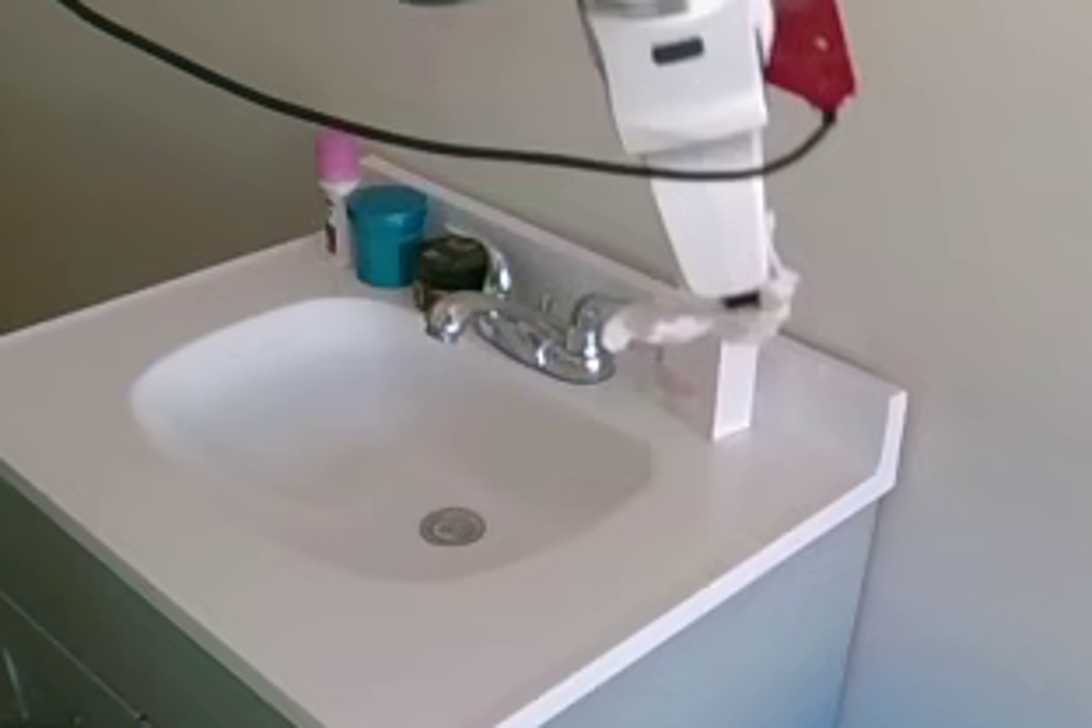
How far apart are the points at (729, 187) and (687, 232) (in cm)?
2.8
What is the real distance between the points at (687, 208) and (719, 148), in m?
0.028
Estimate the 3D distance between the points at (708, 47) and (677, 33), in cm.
1.6
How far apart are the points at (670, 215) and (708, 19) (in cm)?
8.1
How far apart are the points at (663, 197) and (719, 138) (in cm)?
3.4
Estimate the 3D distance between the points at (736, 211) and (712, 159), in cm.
2.5
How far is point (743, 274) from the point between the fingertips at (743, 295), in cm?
14.9
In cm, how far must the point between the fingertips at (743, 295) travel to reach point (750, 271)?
15.0
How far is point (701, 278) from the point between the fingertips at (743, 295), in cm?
15.1
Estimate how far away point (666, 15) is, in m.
0.576
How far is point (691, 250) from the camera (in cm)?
60.7
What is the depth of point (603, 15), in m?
0.588
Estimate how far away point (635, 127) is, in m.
0.571
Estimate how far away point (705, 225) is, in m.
0.598
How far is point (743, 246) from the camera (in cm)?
60.6
